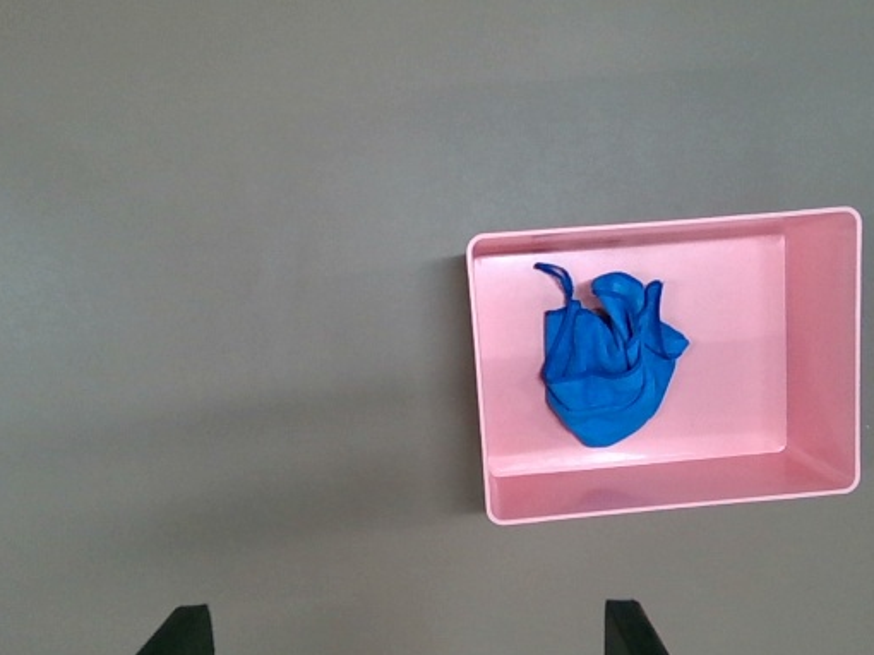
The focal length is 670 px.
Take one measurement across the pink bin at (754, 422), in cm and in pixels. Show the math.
Actual size ≈ 33.2 cm
Edges: (476, 380), (859, 352)
Size in pixels = √((859 - 476)² + (380 - 352)²) = 384 px
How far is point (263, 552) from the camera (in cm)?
66.1
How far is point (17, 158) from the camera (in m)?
0.598
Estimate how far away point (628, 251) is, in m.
0.626
